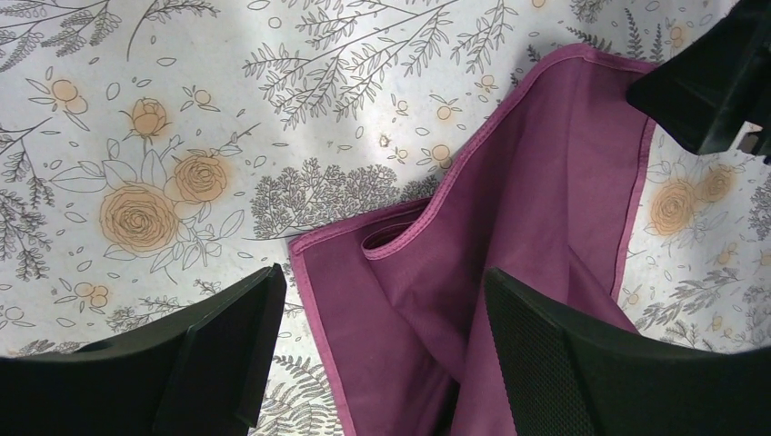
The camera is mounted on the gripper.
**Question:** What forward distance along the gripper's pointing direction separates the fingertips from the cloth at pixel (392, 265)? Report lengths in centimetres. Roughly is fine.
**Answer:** Roughly 5 centimetres.

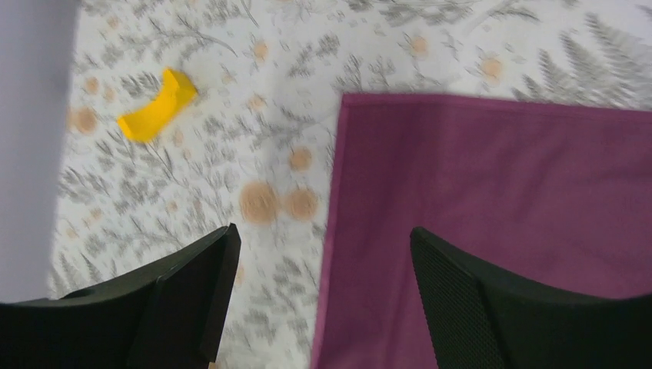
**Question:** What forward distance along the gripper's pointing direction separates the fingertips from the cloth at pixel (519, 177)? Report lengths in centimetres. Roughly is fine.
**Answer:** Roughly 8 centimetres.

